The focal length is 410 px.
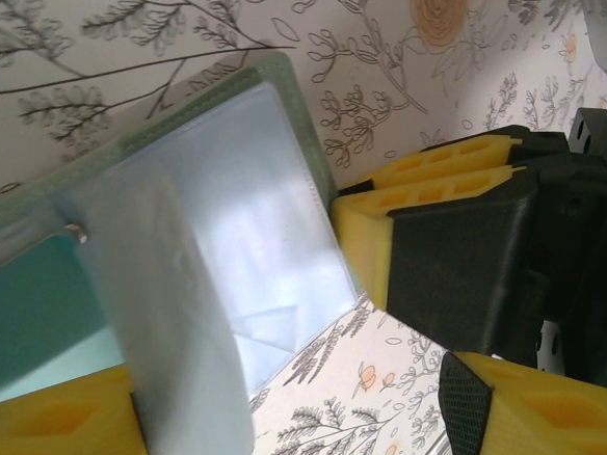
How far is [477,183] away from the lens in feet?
0.383

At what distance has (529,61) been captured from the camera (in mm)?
225

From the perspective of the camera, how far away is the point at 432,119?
0.185 meters

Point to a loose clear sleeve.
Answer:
(176, 339)

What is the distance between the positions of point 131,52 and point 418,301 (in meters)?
0.108

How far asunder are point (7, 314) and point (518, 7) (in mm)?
250

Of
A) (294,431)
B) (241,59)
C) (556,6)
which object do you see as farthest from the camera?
(556,6)

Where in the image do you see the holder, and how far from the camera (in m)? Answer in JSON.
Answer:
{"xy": [228, 182], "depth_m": 0.122}

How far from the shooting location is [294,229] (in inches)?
5.35

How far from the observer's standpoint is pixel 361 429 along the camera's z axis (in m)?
0.212

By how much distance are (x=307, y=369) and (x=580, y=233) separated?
117mm

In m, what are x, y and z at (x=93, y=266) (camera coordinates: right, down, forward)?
(-0.053, 0.010, 0.101)

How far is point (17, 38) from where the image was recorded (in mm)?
90

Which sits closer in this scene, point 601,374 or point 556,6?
point 601,374

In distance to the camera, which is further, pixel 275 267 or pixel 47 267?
pixel 275 267

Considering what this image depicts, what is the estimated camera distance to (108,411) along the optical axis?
66 millimetres

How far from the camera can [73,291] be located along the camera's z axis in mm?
103

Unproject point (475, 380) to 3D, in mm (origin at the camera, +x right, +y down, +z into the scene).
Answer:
(32, 29, 76)

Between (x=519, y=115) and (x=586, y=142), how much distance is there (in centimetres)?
11.8
